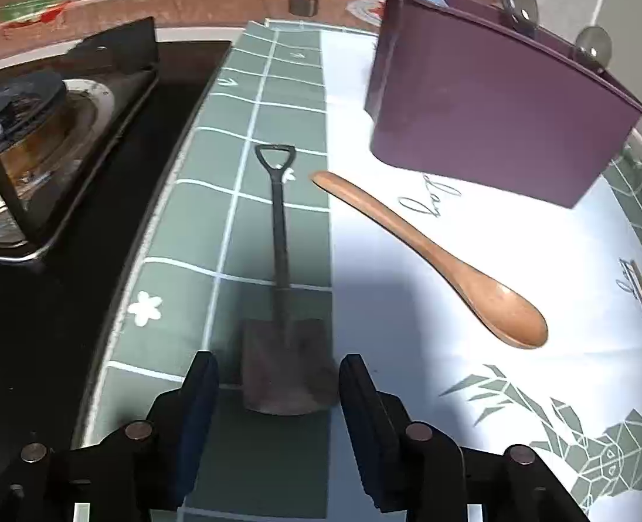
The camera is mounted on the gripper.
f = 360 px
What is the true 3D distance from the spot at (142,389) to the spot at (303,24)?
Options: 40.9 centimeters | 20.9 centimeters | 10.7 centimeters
40.9 centimeters
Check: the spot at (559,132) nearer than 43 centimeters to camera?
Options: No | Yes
Yes
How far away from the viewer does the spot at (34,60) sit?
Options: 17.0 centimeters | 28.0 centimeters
28.0 centimeters
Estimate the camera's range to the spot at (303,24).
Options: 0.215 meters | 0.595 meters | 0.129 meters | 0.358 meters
0.358 meters
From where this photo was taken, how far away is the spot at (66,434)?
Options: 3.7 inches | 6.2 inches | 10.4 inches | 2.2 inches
3.7 inches
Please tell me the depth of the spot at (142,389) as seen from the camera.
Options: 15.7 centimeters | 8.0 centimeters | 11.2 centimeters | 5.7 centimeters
11.2 centimeters
